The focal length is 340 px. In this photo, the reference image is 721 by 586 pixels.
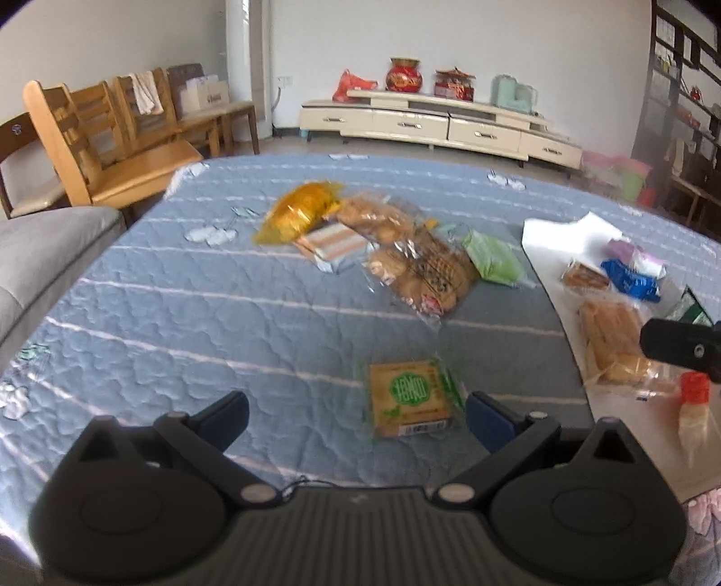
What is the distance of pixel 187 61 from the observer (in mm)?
1599

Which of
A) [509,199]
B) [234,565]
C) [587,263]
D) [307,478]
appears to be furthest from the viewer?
[509,199]

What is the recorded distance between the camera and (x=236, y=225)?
0.350m

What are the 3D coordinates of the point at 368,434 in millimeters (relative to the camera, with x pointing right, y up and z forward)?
(4, -63, 178)

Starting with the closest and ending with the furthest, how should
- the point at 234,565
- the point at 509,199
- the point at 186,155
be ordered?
the point at 234,565 < the point at 509,199 < the point at 186,155

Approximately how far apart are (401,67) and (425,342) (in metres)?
2.586

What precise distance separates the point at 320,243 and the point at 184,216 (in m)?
0.218

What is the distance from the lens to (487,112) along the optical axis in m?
2.035

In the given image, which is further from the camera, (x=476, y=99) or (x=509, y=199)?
(x=476, y=99)

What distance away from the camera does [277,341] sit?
0.742 ft

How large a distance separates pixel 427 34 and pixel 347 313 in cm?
272.6

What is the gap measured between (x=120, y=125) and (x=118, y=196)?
1026mm

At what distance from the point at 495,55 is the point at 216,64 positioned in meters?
2.158

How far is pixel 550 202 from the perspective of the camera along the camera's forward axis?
1.460ft

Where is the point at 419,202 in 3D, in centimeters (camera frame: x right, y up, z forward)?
(7.3, 14.7, 40.1)

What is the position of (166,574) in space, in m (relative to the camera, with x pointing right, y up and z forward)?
(-0.031, -0.041, 0.035)

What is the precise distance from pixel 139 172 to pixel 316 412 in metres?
0.936

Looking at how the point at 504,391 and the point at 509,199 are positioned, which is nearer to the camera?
the point at 504,391

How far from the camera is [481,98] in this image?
211.9 cm

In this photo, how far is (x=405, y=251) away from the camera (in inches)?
10.27

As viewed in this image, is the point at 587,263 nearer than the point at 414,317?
No

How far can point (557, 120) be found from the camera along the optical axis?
2.070 m

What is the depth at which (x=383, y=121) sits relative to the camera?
7.177ft
